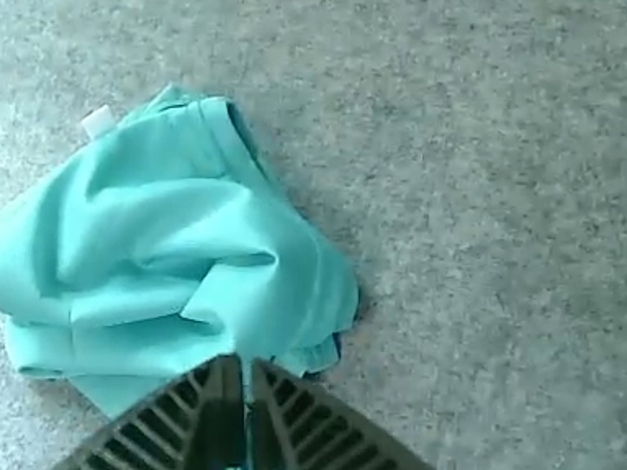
Depth check: which is nearer the camera, pixel (x=149, y=141) or pixel (x=4, y=208)?
pixel (x=149, y=141)
Between pixel (x=40, y=85) and pixel (x=215, y=120), which is nearer the lens?
pixel (x=215, y=120)
How far apart, point to point, are pixel (x=436, y=120) and pixel (x=149, y=141) in centimeters?
14.0 cm
What's the camera depth reading for pixel (x=270, y=262) in centimeters?
29.1 cm
Pixel (x=436, y=120) is how far from the camera in centimeters?
36.8 cm
How much distance separates the camera from pixel (x=370, y=205) in centimeters?
36.0 cm
